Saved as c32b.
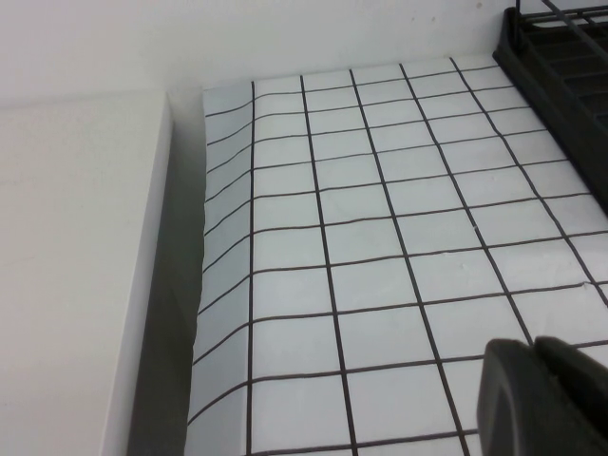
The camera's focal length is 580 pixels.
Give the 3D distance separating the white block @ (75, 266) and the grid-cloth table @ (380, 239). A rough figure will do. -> roughly 26 cm
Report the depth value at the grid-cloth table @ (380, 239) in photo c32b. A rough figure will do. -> roughly 48 cm
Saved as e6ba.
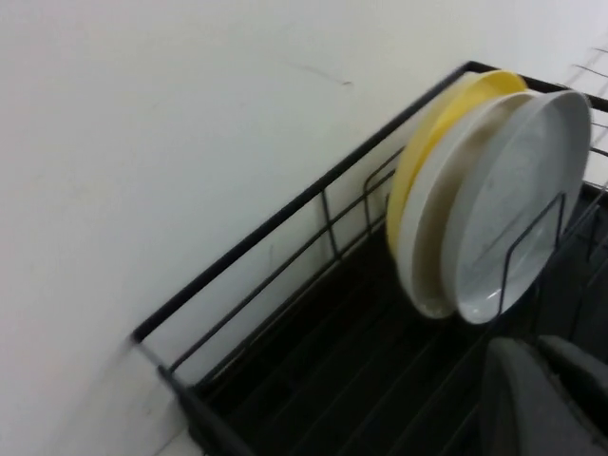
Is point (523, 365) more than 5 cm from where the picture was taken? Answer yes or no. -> yes
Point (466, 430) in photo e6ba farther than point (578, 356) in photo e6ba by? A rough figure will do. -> roughly 34 cm
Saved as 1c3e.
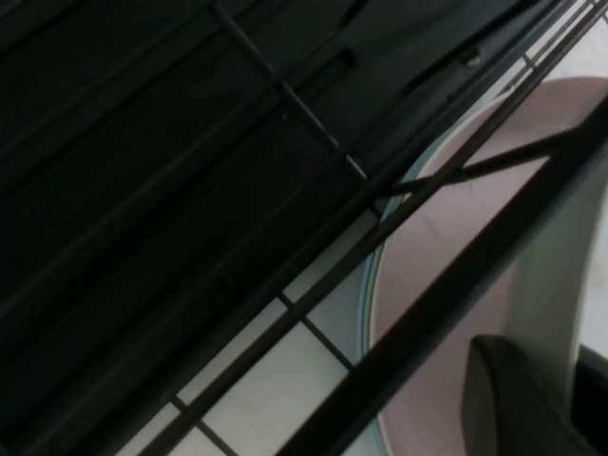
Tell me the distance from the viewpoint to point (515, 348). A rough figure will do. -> roughly 11 cm
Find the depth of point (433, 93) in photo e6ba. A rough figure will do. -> roughly 55 cm
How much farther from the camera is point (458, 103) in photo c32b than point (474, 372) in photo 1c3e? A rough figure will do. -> 54 cm
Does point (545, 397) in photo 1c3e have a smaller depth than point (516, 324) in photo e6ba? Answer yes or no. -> yes
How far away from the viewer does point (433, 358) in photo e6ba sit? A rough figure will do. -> roughly 50 cm
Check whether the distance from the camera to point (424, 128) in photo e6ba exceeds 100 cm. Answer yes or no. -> no
